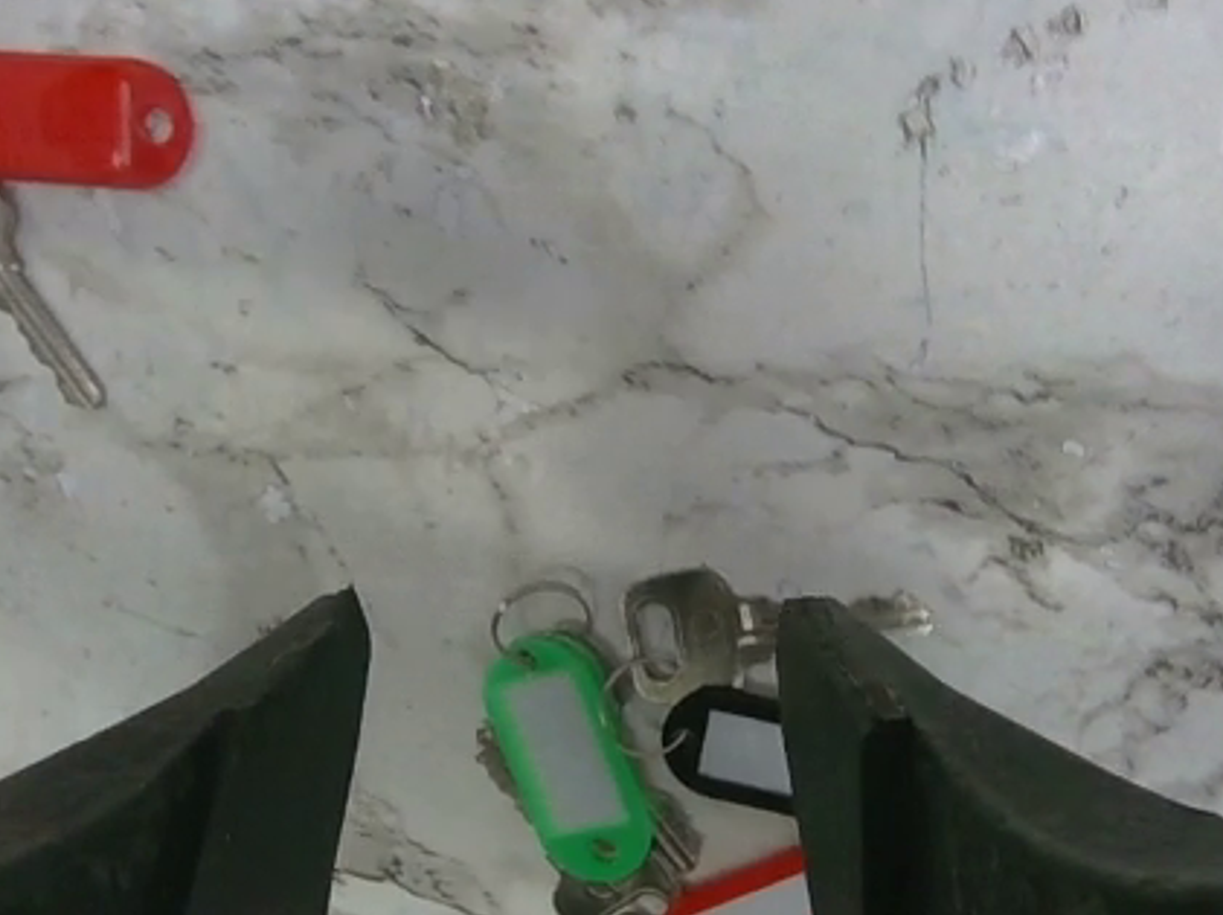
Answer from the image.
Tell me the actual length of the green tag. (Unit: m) About 0.049 m.
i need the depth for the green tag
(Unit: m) That's 0.207 m.
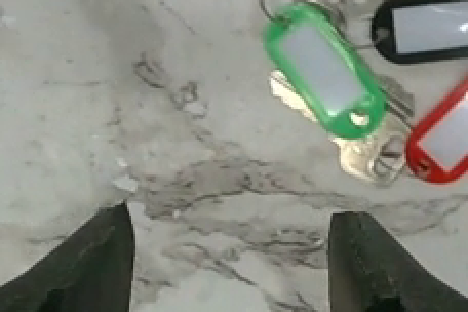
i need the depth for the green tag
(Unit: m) That's 0.258 m.
